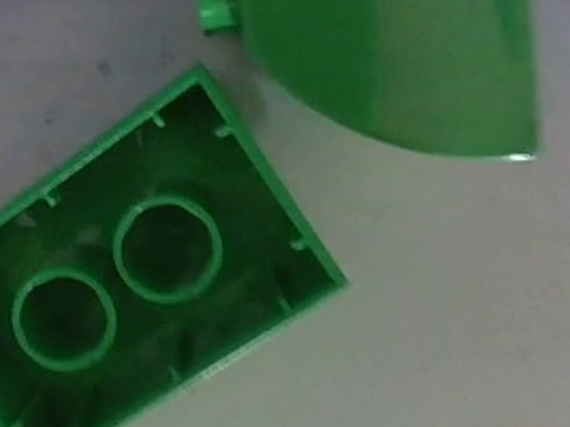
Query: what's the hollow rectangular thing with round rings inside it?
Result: it's a toy building brick lying upside down.
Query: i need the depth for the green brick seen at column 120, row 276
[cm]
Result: 10.5
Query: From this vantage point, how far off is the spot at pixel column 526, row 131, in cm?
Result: 9.3
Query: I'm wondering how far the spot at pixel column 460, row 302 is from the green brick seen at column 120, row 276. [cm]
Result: 5.2
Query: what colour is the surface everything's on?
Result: greyish
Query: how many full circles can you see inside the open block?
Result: there are two.
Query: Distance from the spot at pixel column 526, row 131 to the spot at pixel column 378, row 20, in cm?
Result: 1.9
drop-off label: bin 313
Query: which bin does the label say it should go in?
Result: bin 313
